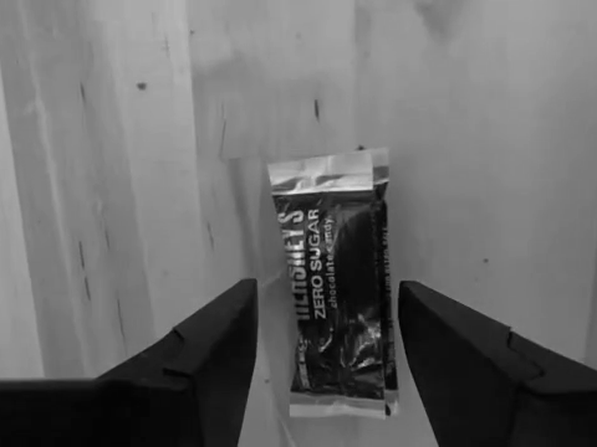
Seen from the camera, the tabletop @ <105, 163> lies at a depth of 10 cm.
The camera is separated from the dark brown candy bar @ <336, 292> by 10 cm.
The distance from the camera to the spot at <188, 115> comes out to 10 cm.
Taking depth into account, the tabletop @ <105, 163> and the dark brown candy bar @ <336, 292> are 7 cm apart.
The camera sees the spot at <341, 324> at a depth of 10 cm.
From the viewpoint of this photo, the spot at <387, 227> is 11 cm away.
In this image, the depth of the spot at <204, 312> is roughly 8 cm.
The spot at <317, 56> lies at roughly 11 cm from the camera.
